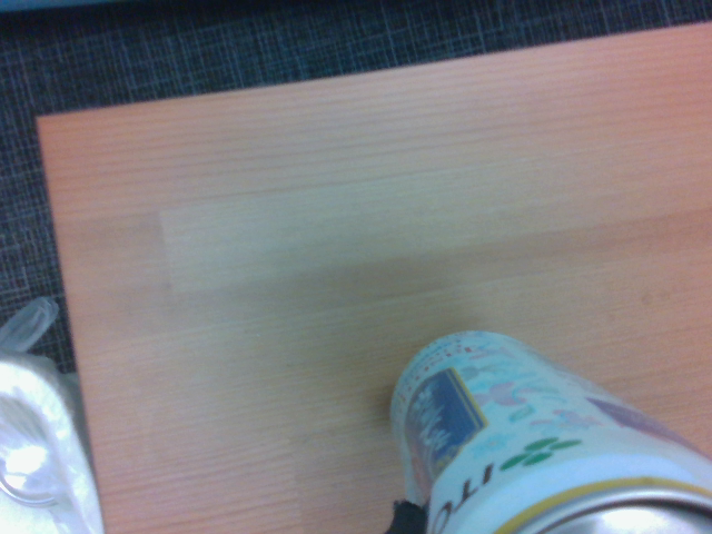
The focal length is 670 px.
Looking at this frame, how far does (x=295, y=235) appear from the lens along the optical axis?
0.246 m

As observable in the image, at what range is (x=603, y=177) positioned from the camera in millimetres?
254

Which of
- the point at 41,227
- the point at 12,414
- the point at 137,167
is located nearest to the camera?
the point at 137,167

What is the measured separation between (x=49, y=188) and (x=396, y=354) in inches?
5.36

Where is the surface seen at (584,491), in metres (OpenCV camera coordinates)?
(0.038, 0.039, 0.115)

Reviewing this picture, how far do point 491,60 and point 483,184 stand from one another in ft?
0.148

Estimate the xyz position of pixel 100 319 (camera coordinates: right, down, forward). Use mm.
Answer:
(-91, 21, 241)

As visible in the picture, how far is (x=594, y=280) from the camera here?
0.254 metres

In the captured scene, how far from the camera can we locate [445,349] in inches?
8.55

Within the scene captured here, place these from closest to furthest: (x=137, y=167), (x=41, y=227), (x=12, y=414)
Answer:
(x=137, y=167)
(x=12, y=414)
(x=41, y=227)

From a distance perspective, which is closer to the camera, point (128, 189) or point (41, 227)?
point (128, 189)

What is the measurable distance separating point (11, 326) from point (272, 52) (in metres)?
0.417

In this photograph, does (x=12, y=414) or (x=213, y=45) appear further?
(x=213, y=45)

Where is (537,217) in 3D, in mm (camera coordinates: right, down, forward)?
(67, -16, 252)

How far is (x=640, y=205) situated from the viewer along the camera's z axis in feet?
0.838

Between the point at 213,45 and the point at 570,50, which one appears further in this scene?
the point at 213,45

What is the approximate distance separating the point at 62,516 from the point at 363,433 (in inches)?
10.05

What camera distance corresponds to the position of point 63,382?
0.329m

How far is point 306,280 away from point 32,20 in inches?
23.19

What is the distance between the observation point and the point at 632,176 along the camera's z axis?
255mm

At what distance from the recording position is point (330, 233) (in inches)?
9.72

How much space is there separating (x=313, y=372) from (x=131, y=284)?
0.072 m

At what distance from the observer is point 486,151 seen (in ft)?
0.822
